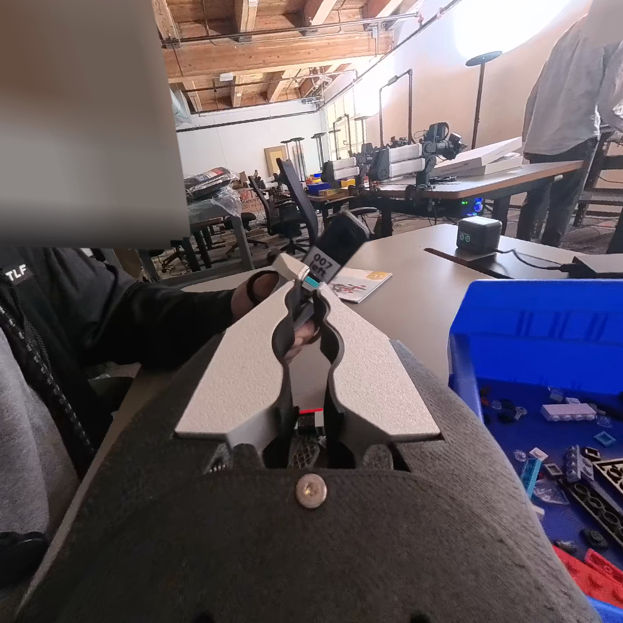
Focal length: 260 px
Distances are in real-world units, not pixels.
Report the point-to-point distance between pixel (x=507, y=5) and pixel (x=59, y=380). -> 5.26 metres
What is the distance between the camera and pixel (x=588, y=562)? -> 0.14 metres
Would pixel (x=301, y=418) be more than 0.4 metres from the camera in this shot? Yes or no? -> No
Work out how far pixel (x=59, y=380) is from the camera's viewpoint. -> 0.29 metres
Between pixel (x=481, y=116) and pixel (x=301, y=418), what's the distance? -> 5.04 metres
